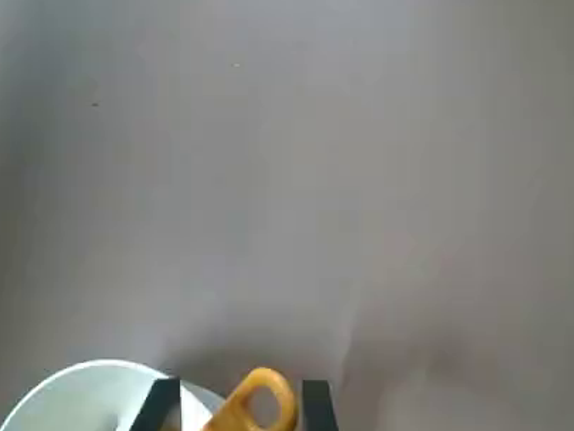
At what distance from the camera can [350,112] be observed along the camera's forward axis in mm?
226

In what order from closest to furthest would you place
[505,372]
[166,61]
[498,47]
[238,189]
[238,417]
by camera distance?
[238,417] < [505,372] < [498,47] < [238,189] < [166,61]

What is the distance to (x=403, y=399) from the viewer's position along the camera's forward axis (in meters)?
0.197

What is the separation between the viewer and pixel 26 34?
1.020 feet

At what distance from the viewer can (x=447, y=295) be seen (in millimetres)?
198

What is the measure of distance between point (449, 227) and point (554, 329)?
48 millimetres

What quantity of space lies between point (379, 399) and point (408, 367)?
0.016m

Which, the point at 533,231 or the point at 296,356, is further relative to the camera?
the point at 296,356

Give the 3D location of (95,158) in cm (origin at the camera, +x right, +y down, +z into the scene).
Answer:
(-9.6, -2.9, 27.2)

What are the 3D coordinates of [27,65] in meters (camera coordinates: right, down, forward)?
(-0.147, -0.085, 0.305)

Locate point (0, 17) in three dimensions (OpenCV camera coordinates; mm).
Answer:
(-172, -119, 323)

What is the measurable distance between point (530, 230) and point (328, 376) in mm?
90

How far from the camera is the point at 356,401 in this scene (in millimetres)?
202

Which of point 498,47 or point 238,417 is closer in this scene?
point 238,417

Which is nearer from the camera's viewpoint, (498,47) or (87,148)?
(498,47)

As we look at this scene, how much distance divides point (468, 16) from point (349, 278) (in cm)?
11.3

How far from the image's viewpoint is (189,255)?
0.241 meters

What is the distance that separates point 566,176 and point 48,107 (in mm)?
251

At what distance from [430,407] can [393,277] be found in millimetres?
47

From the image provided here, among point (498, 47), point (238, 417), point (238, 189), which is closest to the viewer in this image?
point (238, 417)

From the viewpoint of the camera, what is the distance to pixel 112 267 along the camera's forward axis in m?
0.255

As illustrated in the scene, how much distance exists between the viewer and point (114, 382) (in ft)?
0.682

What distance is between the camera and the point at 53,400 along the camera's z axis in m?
0.207
